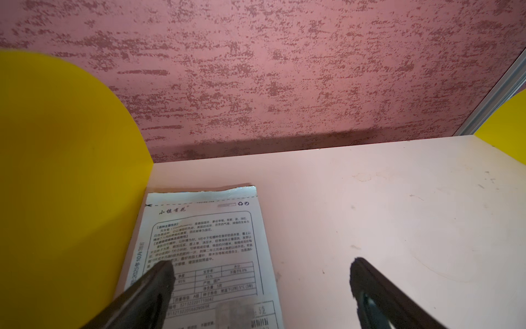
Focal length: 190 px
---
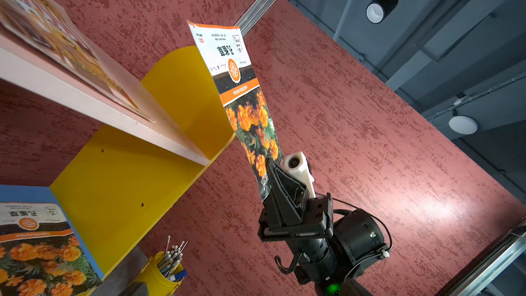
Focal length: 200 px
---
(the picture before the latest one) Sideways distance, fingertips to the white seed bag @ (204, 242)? 0.045m to the left.
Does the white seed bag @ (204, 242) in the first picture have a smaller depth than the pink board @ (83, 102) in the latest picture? No.
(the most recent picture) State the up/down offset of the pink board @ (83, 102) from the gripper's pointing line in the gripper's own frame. 0.070m up.
